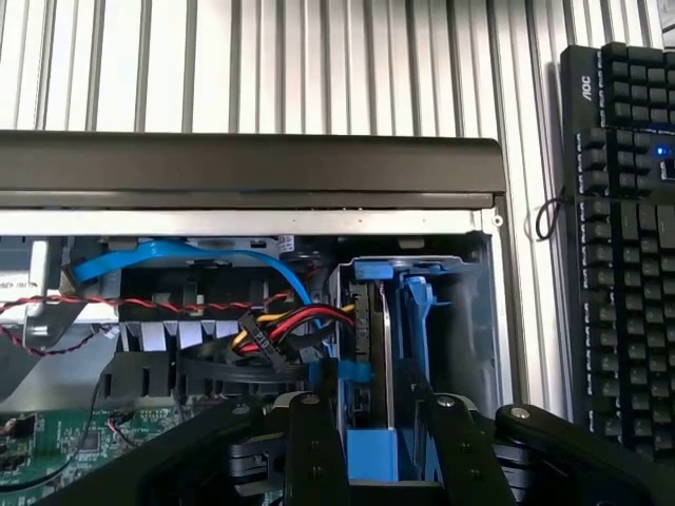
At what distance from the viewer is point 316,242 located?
0.646ft

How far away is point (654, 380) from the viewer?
0.327 metres

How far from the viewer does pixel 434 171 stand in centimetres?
18.5

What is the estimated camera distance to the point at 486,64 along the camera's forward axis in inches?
15.64

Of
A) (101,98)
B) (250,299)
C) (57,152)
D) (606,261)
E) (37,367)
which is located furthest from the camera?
(101,98)

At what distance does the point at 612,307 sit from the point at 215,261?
0.306 metres

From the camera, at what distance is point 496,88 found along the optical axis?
0.394 metres

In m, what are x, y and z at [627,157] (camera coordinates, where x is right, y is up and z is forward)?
(0.246, 0.085, 0.348)

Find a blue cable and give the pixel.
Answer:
(158, 253)

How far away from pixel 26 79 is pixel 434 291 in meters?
0.382

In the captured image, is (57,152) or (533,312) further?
(533,312)

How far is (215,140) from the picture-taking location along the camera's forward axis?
0.181 metres

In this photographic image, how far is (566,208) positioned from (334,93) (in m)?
0.234

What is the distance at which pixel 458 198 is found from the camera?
18.5 cm

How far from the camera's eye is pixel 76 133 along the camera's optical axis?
179mm

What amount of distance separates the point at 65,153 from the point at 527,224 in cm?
35.2

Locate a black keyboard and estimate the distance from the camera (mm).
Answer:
(621,241), 341 mm

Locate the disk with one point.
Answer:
(393, 334)

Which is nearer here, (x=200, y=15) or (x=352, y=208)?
(x=352, y=208)

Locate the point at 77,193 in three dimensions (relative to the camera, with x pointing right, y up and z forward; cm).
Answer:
(-10.8, 2.7, 17.1)
